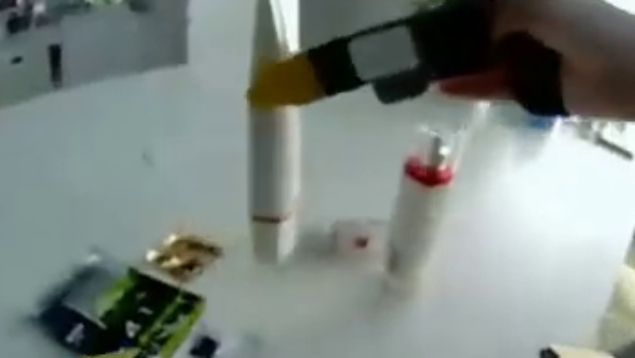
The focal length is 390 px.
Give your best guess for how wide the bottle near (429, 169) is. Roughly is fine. 42 millimeters
